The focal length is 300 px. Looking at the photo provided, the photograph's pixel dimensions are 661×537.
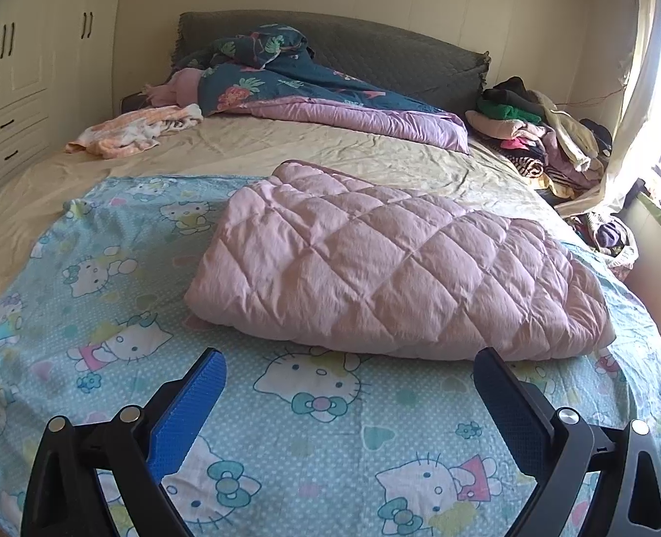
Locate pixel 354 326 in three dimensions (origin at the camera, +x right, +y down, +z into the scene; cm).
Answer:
(2.1, 5.2, 27.0)

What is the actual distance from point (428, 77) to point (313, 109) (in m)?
1.085

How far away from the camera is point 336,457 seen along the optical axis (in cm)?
22.0

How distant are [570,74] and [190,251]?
310.1 cm

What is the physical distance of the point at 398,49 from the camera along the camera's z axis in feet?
5.121

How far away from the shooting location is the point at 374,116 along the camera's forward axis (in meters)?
1.143

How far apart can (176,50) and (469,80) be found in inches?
79.38

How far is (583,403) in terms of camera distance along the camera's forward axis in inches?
10.53

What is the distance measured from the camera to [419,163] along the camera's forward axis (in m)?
0.928

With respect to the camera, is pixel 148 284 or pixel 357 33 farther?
pixel 357 33

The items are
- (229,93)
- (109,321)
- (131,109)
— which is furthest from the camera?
(131,109)

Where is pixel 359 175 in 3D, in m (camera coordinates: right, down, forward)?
(0.072, -0.235, 0.733)

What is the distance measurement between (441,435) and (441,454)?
0.021 metres

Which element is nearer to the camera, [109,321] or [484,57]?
[109,321]

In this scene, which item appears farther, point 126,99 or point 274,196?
point 126,99

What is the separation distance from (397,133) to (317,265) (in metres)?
1.074

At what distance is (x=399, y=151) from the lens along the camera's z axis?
0.992 m

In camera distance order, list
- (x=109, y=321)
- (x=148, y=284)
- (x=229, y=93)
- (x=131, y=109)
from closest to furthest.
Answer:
(x=109, y=321), (x=148, y=284), (x=229, y=93), (x=131, y=109)

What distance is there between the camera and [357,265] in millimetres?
292

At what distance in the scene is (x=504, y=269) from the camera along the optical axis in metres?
0.324

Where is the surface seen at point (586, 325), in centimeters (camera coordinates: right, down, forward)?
(34.9, 7.9, 29.9)

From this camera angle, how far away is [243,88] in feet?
3.486

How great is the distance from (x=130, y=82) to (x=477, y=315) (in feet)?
9.110
